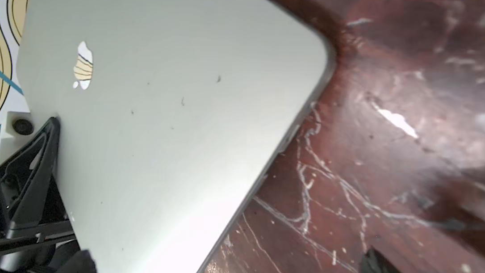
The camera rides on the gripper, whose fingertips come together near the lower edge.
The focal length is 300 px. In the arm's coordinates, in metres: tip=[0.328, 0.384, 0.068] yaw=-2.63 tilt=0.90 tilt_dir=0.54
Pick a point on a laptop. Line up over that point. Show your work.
Laptop: at (180, 76)
Going straight down, the gripper lands at: (335, 182)
Gap right in the image ~ -0.072 m
Gap up in the image ~ 0.029 m
Image right, in the arm's axes = (cos(yaw), sin(yaw)) = (cos(-2.63), sin(-2.63)) = (-0.872, -0.490)
Image up, in the arm's axes = (-sin(yaw), cos(yaw)) = (0.490, -0.872)
Move = gap right * image right + gap up * image up = -0.072 * (-0.872, -0.490) + 0.029 * (0.490, -0.872) = (0.077, 0.010) m
New position = tip + move = (0.328, 0.384) + (0.077, 0.010) = (0.405, 0.394) m
Distance to move = sqrt(0.077**2 + 0.010**2) = 0.078 m
Lined up to begin with (within 0.02 m)? 0.078 >= 0.02, so no
